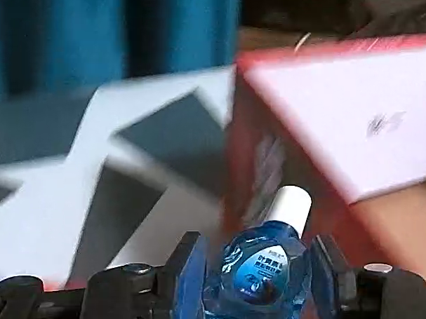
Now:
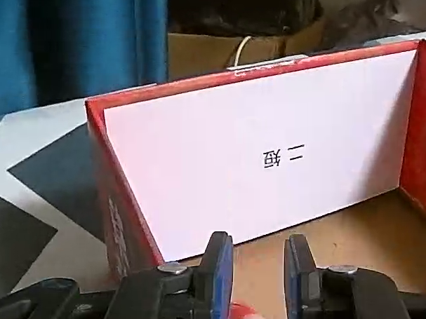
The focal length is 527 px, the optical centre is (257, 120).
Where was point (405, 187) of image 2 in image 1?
out of view
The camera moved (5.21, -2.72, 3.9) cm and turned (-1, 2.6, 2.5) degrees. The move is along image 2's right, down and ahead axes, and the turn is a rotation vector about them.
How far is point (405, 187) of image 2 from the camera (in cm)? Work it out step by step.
Same point in image 1: out of view, so can't triangulate
Estimated depth ≈ 35.8 cm
